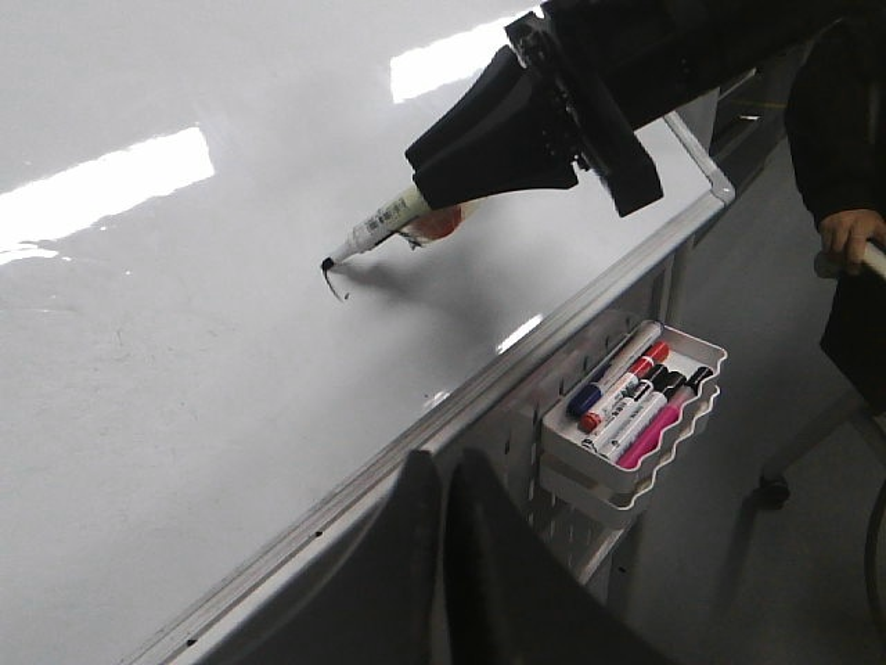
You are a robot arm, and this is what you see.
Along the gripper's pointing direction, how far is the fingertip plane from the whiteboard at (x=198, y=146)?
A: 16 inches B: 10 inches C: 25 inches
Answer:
B
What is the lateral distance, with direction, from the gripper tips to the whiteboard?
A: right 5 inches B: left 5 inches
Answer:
B
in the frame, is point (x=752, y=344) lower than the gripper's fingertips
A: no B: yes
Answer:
A
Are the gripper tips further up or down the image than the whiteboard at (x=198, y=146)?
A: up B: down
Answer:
B
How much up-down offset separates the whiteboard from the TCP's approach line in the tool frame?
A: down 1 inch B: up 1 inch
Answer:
B
